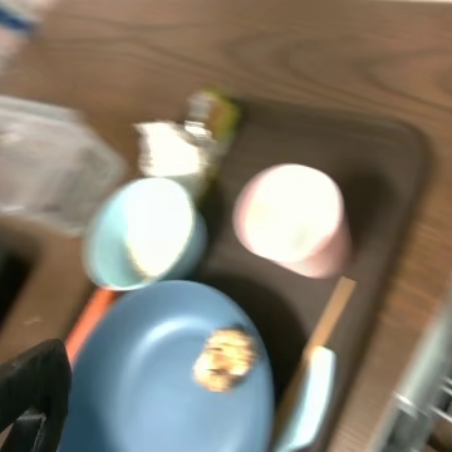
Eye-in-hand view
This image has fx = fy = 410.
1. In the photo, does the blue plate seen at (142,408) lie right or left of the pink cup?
Left
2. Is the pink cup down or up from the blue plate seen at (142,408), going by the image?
Up
